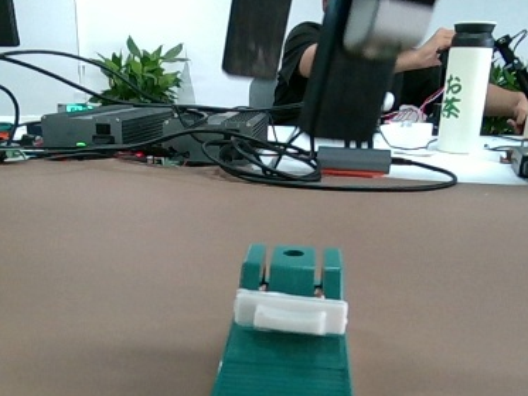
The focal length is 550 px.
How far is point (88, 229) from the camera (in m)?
0.43
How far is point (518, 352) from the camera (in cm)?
25.7
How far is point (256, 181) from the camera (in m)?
0.61
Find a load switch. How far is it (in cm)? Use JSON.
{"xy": [282, 383], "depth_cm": 17.1}
